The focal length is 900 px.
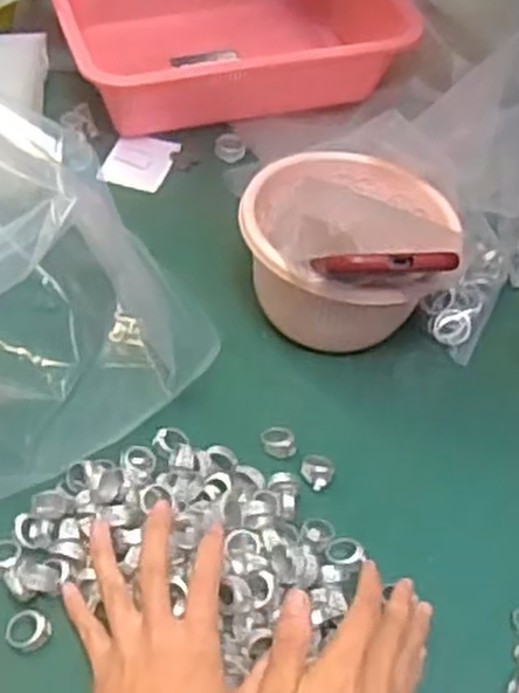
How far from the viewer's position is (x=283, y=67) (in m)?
0.828

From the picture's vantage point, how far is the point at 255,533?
0.506 metres

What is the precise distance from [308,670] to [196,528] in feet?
0.343

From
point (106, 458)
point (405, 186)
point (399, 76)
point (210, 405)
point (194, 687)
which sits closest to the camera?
point (194, 687)

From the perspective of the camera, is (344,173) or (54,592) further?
(344,173)

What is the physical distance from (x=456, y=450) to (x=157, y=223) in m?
0.308

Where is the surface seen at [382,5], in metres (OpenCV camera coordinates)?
(0.112, -0.316, 0.892)

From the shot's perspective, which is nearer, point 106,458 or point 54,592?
point 54,592

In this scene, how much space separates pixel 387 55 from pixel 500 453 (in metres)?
0.404

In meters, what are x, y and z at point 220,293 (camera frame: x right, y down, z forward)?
(-0.031, -0.040, 0.693)

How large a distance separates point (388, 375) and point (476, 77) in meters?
0.250

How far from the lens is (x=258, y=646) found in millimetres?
455

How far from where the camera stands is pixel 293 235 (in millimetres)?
679

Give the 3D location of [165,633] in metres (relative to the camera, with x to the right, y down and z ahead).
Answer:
(-0.047, 0.145, 0.442)

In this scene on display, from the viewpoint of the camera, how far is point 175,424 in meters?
0.597

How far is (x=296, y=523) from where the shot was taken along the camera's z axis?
1.807ft

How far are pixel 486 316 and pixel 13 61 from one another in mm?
450

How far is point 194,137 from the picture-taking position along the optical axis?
0.835 m

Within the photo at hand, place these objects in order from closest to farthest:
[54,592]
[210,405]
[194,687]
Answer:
[194,687] → [54,592] → [210,405]

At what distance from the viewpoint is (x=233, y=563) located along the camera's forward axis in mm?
482

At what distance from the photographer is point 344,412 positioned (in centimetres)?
63.0

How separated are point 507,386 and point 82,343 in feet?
0.987

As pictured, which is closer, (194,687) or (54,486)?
(194,687)
